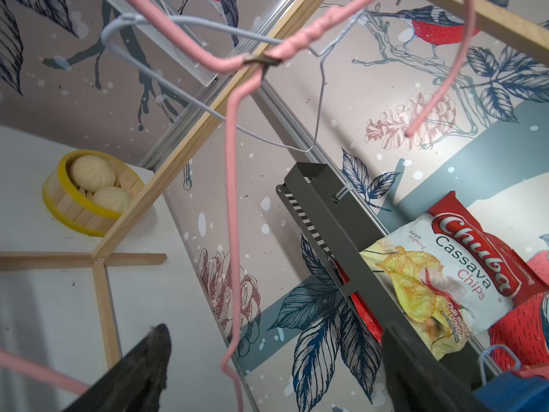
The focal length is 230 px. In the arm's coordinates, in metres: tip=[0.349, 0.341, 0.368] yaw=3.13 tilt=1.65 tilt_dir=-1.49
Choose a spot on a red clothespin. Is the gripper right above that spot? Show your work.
Red clothespin: pixel (545, 370)
Going straight down, the gripper lands: below the picture
Offset right in the picture ~ 0.257 m
Offset up in the picture ~ 0.082 m
Picture right, in the arm's axes = (cos(yaw), sin(yaw)) = (cos(3.13), sin(3.13)) = (-1.000, 0.012)
Picture up, in the arm's axes = (-sin(yaw), cos(yaw)) = (-0.012, -1.000)
Move = offset right * picture right + offset up * picture up = 0.257 * (-1.000, 0.012) + 0.082 * (-0.012, -1.000) = (-0.258, -0.079) m
Goal = tip + move = (0.349, 0.341) + (-0.258, -0.079) = (0.091, 0.262) m
Distance to move = sqrt((-0.258)**2 + (-0.079)**2) = 0.270 m
Lined up (within 0.02 m)? 0.270 >= 0.02, so no
